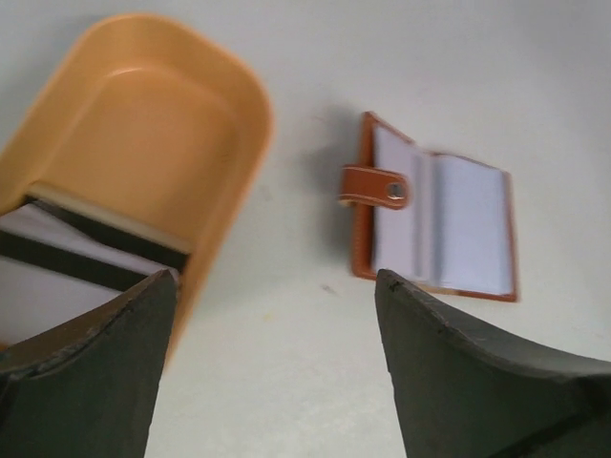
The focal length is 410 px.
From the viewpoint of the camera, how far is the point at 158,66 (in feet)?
0.748

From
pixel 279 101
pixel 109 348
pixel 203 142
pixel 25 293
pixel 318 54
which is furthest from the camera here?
pixel 318 54

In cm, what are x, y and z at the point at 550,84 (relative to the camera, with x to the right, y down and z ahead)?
(22.3, -13.2, 38.8)

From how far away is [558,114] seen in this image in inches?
15.09

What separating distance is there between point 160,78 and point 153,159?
5.0 centimetres

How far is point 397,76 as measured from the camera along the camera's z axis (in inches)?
12.39

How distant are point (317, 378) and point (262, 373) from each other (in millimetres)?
35

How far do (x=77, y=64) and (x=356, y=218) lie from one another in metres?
0.165

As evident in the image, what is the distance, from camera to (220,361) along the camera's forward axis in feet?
0.725

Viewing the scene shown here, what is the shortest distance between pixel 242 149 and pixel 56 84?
0.330ft

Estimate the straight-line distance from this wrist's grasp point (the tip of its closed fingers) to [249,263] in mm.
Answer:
93

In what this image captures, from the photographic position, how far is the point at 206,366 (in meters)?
0.218

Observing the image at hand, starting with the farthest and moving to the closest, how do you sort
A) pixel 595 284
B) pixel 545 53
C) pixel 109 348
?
pixel 545 53 > pixel 595 284 > pixel 109 348

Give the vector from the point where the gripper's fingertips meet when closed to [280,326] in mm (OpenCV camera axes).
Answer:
(-4, 39, 90)

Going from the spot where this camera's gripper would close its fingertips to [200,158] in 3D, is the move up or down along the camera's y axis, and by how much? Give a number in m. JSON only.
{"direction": "up", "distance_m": 0.059}

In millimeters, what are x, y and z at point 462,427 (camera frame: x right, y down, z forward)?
(31, 39, 82)

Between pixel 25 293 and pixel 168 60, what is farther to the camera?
pixel 168 60

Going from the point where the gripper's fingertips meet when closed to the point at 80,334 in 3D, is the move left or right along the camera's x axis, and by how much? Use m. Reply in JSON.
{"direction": "left", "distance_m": 0.037}

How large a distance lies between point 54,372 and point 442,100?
327 millimetres

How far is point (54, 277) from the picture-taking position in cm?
18.4

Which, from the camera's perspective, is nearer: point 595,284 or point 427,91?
point 427,91

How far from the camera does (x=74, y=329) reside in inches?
3.44

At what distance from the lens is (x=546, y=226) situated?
0.347 m

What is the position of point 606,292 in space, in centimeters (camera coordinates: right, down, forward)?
(25.4, 5.4, 36.1)

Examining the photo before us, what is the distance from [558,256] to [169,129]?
31.6cm

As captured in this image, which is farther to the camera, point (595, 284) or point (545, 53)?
point (545, 53)

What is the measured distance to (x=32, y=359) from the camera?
69 millimetres
